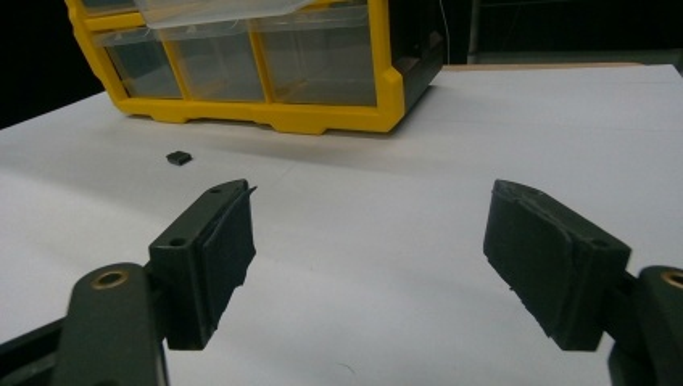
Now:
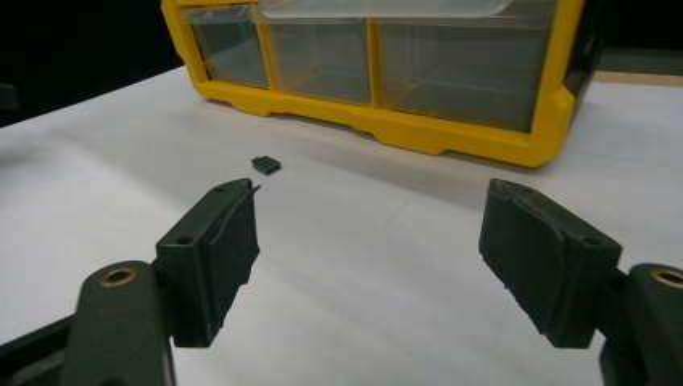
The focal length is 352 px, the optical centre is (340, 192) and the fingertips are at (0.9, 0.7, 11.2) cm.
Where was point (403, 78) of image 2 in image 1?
[294, 78]
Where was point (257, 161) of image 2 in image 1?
[171, 156]
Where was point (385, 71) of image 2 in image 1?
[275, 72]
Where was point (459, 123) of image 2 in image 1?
[333, 106]
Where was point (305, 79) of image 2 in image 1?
[215, 88]
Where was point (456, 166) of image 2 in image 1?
[335, 140]
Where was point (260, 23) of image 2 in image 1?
[165, 40]
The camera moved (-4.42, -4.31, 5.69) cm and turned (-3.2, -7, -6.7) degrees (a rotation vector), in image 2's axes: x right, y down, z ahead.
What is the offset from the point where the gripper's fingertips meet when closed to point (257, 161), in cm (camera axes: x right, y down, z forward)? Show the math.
Match in image 1: (171, 156)
Lens distortion: small
With the camera's turn undone = (171, 156) rotated by (3.2, 7, 6.7) degrees = (226, 122)
Disparity in y = 122 − 161 = -39 px
Pixels from centre = 122 − 192 = -70 px
Depth = (focal length × move down − pixels from centre × move ahead) / disparity = (352 × (-4.31) − (-70) × 5.69) / (-39) = (-1517.12 − (-398.3)) / (-39) = -1118.82 / (-39) = 28.7 cm
Right of the camera ≈ -6.9 cm
Down from the camera ≈ -2.6 cm
From the fingertips = (right, down, depth) − fingertips = (-6.9, -2.6, 28.7) − (0.9, 0.7, 11.2) = (-7.8, -3.3, 17.5) cm
Would the fingertips close on that exact spot? no
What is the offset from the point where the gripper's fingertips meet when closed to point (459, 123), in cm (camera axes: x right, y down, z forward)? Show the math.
Match in image 1: (333, 106)
Lens distortion: small
With the camera's turn undone = (333, 106) rotated by (3.2, 7, 6.7) degrees = (388, 87)
Disparity in x = 388 − 459 = -71 px
Pixels from centre = 388 − 340 = 48 px
Depth = (focal length × move right − pixels from centre × move ahead) / disparity = (352 × (-4.42) − 48 × 5.69) / (-71) = (-1555.84 − 273.12) / (-71) = -1828.96 / (-71) = 25.8 cm
Right of the camera ≈ 8.8 cm
Down from the camera ≈ -5.2 cm
From the fingertips = (right, down, depth) − fingertips = (8.8, -5.2, 25.8) − (0.9, 0.7, 11.2) = (7.9, -5.9, 14.6) cm
Would the fingertips close on that exact spot? no
